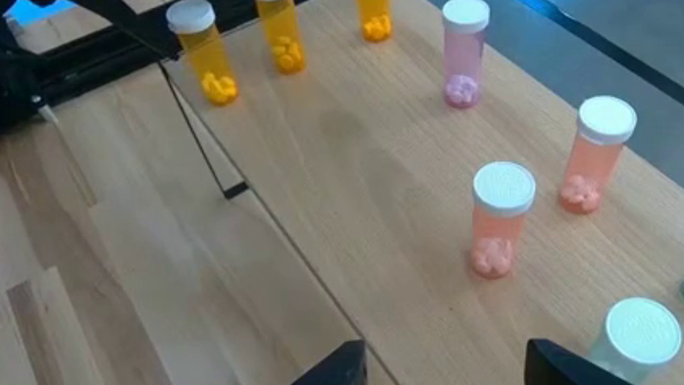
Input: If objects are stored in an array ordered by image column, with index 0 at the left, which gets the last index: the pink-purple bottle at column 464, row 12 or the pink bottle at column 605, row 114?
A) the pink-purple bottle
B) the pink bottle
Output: B
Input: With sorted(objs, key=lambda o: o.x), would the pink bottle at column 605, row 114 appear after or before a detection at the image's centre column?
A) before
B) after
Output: B
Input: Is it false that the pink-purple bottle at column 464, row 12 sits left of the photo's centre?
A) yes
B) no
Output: A
